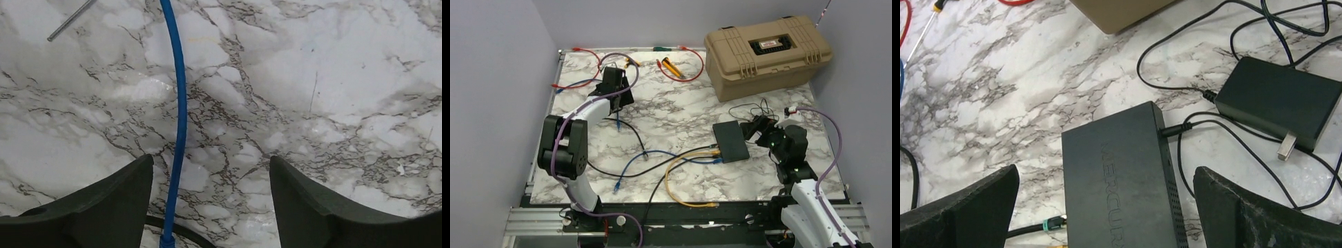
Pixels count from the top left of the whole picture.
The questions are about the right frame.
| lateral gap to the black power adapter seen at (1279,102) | Right 11.8 cm. |
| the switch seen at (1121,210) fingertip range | 10.6 cm. |
